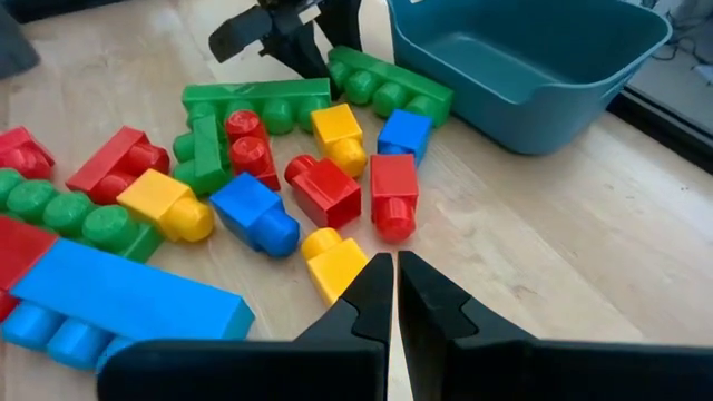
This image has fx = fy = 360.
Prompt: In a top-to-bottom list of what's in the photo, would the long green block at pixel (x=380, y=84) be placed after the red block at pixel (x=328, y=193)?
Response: no

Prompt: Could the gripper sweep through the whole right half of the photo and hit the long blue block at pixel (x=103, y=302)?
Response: no

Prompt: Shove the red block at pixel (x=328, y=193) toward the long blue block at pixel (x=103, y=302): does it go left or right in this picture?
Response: left

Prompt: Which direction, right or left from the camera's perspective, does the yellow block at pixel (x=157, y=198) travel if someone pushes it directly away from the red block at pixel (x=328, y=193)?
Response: left

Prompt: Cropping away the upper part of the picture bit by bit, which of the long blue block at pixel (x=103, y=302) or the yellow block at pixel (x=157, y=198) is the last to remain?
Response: the long blue block

